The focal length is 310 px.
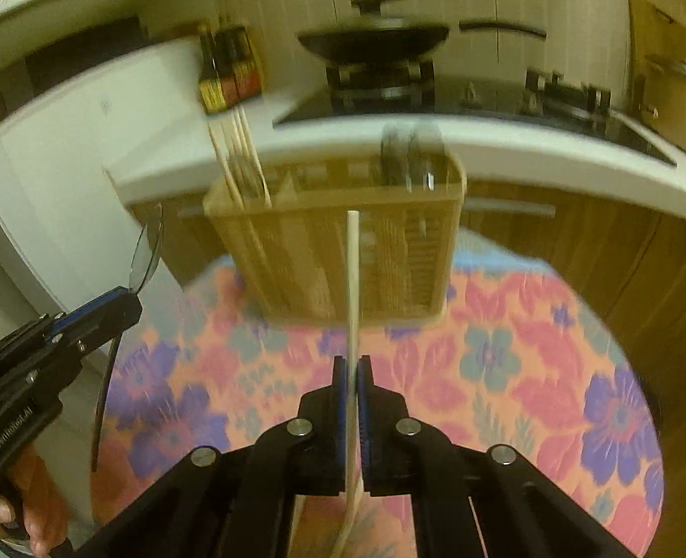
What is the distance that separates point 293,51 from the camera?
73.2 cm

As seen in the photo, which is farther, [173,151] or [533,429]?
[173,151]

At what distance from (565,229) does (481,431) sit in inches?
13.52

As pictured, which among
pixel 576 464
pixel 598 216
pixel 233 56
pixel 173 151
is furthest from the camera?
pixel 233 56

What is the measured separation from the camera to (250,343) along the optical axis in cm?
29.6

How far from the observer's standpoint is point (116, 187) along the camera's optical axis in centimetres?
47.2

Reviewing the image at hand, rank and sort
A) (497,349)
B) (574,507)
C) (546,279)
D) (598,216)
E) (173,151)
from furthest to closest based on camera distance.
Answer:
(173,151), (598,216), (546,279), (497,349), (574,507)

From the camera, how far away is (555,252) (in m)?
0.402

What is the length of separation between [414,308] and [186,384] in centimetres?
24.0

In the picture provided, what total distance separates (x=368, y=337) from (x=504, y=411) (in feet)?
0.464

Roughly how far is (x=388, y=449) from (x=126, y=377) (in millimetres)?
352

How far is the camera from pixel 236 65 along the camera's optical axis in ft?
2.108

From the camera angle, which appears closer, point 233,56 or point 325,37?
point 325,37

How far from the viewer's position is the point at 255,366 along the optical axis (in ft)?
0.907

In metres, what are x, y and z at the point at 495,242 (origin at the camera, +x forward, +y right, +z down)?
(0.416, 0.228, -0.057)

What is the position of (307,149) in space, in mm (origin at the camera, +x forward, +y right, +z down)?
(368, -46, -166)

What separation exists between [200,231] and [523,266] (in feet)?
1.760

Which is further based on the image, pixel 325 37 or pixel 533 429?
pixel 325 37

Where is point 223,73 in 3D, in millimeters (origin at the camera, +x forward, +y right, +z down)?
(613, -310, -530)

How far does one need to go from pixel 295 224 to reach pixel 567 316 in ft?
0.917

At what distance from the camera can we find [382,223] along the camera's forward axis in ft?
0.650

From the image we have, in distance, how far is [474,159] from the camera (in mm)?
325

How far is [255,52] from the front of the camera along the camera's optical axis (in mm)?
702
